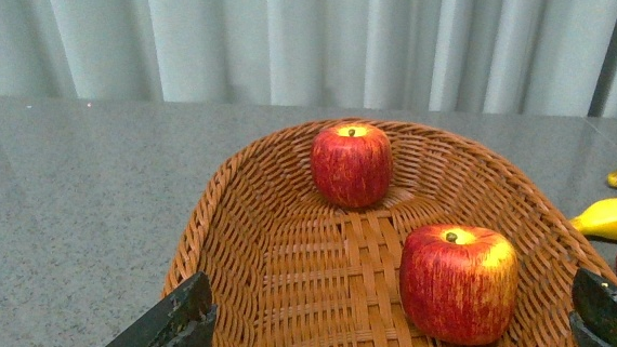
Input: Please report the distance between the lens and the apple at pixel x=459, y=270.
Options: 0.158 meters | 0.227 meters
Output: 0.227 meters
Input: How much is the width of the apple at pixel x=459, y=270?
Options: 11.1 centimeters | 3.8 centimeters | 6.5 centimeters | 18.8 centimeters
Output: 6.5 centimeters
